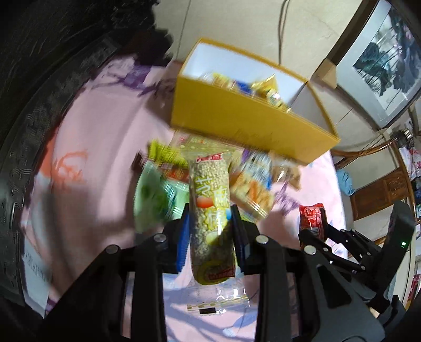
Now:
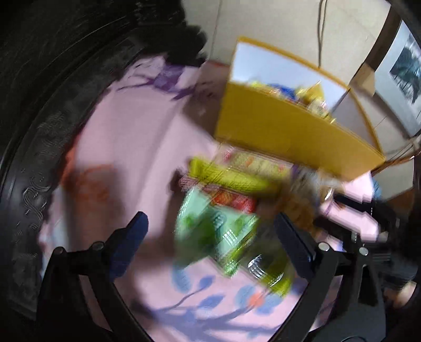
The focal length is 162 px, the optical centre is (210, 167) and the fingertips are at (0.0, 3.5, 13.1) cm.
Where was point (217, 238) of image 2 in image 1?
[170, 208]
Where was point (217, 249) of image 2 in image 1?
[170, 217]
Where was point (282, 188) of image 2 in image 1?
[232, 166]
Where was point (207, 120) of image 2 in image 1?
[166, 111]
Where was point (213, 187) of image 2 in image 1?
[167, 166]
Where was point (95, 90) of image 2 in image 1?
[74, 87]
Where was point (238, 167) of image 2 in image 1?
[190, 149]
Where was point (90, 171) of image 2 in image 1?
[67, 157]
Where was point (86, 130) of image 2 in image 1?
[64, 122]
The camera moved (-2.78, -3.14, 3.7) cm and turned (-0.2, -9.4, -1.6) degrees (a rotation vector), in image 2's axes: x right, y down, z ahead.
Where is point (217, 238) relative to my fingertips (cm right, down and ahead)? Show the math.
In image 1: (170, 208)
Lens distortion: too large to triangulate
Estimated depth ≈ 17.0 cm
Right of the camera ≈ 0.9 cm
Down from the camera ≈ 8.0 cm
Offset = (right, down, depth) - fingertips = (0.9, 8.0, 17.0) - (0.0, 3.5, 13.1) = (0.9, 4.5, 3.9) cm
Would the fingertips close on that exact spot? no
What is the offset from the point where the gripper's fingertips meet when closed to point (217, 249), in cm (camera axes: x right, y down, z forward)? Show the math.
In image 1: (170, 217)
Lens distortion: too large to triangulate
Estimated depth ≈ 16.7 cm
Right of the camera ≈ 0.9 cm
Down from the camera ≈ 9.2 cm
Offset = (right, down, depth) - fingertips = (0.9, 9.2, 16.7) - (0.0, 3.5, 13.1) = (0.9, 5.7, 3.6) cm
Would the fingertips close on that exact spot? no
